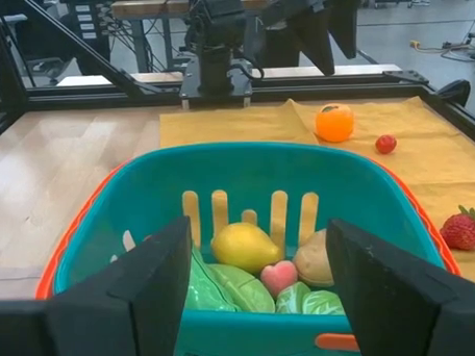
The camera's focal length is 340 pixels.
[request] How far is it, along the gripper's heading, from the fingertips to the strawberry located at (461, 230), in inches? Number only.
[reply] 6.9
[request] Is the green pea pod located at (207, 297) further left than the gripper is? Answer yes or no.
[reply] yes
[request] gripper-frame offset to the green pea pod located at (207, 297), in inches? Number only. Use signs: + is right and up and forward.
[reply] (-0.9, -3.1, 2.8)
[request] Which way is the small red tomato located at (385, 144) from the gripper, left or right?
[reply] right
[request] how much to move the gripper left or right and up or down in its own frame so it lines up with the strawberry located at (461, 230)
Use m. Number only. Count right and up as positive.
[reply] (0.202, -0.091)
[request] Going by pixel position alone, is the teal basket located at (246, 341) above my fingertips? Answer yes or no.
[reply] no
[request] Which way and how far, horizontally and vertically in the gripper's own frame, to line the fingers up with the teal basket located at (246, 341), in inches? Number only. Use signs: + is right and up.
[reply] (-0.1, -2.6)
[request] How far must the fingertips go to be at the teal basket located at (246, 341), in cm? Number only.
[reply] 7.0
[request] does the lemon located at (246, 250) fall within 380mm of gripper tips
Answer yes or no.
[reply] yes
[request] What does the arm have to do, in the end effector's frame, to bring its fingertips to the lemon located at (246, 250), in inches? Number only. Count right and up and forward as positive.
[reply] (0.2, -3.5, 5.6)
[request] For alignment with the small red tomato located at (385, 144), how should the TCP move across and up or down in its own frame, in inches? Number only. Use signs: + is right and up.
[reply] (7.7, -2.0)
